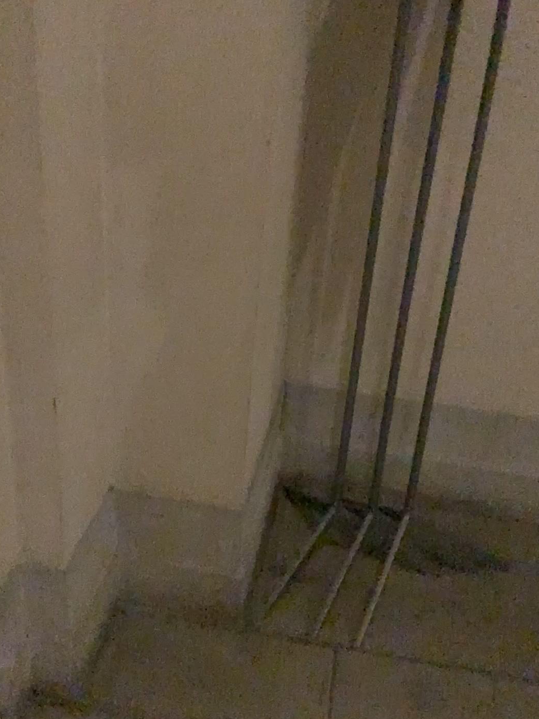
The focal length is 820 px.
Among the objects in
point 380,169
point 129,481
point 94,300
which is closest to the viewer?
point 94,300

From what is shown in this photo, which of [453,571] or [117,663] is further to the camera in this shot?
[453,571]

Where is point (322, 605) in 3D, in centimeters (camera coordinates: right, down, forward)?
(13, 60, 200)

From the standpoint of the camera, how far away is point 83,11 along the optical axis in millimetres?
1285

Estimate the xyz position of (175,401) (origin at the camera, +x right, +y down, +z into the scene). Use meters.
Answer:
(-0.19, 0.09, 1.67)

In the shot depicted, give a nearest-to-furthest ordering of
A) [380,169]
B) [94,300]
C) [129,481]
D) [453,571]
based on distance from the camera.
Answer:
[94,300] → [129,481] → [380,169] → [453,571]

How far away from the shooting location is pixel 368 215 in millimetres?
2043

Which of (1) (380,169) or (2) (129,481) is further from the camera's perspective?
(1) (380,169)

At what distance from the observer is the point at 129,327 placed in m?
1.59

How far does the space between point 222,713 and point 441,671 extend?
51 cm

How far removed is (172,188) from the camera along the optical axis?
1.47m

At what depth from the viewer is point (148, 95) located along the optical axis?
54.8 inches

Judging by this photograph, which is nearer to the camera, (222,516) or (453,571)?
(222,516)

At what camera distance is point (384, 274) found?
6.86 feet

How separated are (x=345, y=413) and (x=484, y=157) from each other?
2.38 ft

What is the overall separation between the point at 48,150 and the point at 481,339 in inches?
49.7

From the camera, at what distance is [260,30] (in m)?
1.32

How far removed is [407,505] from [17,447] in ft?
3.62

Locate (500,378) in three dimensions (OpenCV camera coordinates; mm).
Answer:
(615, 49, 2188)

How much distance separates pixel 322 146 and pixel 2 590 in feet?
4.02

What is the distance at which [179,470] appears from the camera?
1.75 metres

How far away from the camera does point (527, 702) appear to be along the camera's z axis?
1.81 m

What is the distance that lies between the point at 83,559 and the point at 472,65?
4.54ft
